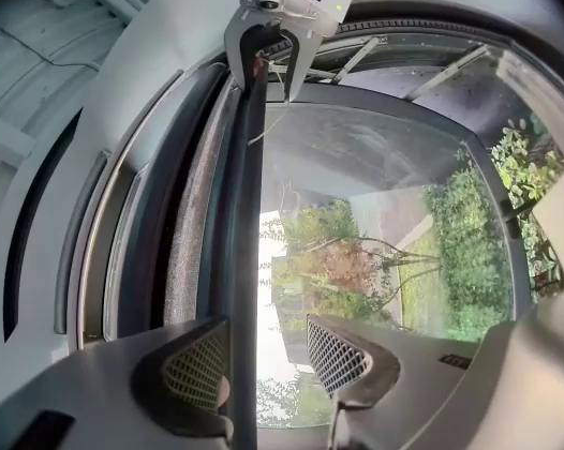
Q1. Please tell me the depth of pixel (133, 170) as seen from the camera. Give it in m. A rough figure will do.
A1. 0.58 meters

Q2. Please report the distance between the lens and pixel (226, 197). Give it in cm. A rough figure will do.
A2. 13 centimeters

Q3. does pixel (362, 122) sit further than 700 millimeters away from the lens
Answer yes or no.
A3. No

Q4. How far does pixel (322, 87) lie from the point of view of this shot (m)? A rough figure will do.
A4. 0.32 meters

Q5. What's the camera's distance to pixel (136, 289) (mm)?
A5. 109 millimeters

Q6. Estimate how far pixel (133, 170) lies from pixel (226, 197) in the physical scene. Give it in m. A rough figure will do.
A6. 0.82 meters

